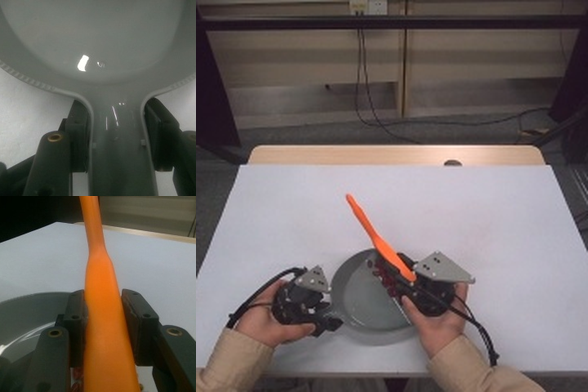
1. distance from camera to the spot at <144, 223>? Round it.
140 centimetres
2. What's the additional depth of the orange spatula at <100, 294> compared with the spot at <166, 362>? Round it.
4 centimetres
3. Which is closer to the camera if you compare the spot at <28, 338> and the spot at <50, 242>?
the spot at <28, 338>
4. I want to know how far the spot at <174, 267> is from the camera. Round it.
29 centimetres
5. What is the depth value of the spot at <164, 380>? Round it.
7 centimetres
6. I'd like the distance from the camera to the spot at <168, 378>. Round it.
6 centimetres
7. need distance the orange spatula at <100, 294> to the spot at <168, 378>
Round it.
6 centimetres
